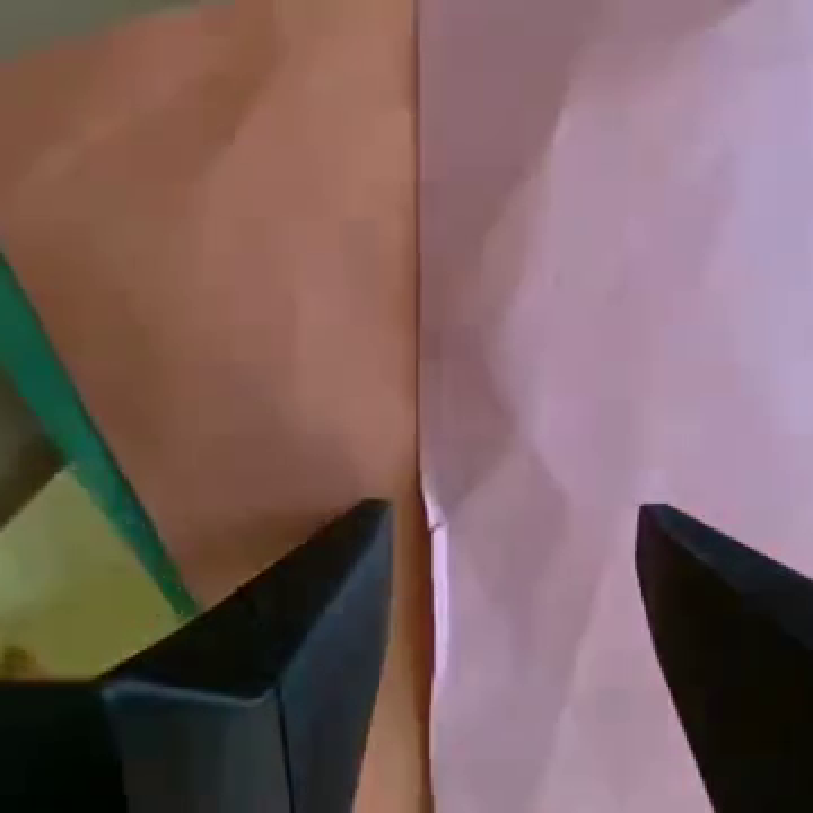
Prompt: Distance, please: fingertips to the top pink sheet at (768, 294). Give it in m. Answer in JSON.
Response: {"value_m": 0.08}

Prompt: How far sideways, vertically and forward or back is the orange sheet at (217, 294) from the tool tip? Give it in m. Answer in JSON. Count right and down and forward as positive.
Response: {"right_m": -0.04, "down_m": -0.03, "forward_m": 0.01}

